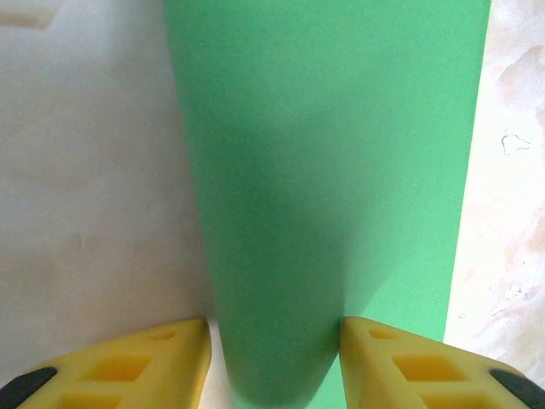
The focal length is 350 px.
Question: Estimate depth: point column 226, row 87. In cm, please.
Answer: 7.0 cm.

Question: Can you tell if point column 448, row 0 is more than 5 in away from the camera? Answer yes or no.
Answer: no

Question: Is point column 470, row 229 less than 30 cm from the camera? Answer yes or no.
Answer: yes

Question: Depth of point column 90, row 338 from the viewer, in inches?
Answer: Its depth is about 3.1 in.

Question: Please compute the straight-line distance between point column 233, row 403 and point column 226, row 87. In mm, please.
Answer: Roughly 91 mm.

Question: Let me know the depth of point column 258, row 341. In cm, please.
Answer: Depth: 9.4 cm.

